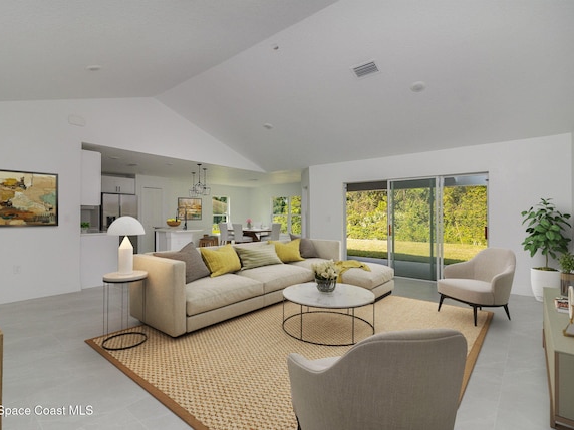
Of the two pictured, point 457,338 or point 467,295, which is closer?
point 457,338

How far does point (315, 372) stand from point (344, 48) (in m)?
3.76

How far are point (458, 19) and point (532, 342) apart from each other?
3.29 meters

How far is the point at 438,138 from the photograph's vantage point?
17.5 ft

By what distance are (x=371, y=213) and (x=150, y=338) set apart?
16.8ft

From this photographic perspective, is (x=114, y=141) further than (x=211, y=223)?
No

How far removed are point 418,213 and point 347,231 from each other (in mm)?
1587

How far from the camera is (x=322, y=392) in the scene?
4.12 feet

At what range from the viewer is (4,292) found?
410 centimetres

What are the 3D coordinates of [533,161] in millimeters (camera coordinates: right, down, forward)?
(3803, -824, 4851)

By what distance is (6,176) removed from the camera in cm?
412

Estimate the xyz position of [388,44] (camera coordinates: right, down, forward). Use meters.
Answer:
(1.19, -2.00, 3.62)

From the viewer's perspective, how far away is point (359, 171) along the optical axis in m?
6.73

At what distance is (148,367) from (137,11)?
116 inches

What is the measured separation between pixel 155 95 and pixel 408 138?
4712 millimetres

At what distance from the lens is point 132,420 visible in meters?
1.81

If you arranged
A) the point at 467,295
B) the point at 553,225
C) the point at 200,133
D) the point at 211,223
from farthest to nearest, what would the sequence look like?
the point at 211,223 → the point at 200,133 → the point at 553,225 → the point at 467,295

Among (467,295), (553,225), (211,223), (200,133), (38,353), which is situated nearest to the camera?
(38,353)

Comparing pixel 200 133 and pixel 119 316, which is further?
pixel 200 133

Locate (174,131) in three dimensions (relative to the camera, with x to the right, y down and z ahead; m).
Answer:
(-2.34, -1.72, 6.22)

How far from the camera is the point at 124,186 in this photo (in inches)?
300

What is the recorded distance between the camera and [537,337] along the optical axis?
3160 millimetres

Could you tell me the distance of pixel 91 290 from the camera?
4.91 meters
